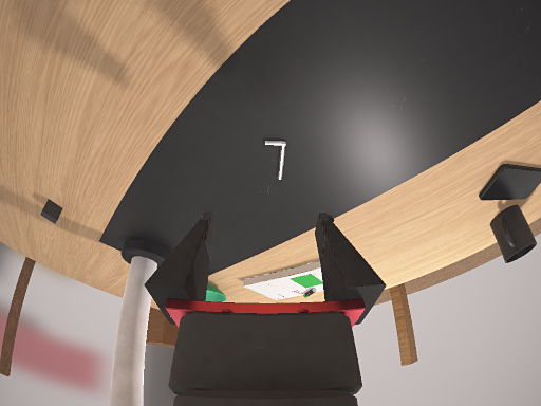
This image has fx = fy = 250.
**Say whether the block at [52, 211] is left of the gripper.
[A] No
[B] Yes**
B

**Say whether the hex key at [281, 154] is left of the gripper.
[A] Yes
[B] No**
B

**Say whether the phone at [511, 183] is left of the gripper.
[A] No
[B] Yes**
A

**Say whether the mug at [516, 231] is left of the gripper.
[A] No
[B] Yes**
A

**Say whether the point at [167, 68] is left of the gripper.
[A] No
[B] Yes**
B

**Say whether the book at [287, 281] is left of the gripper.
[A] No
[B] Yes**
A

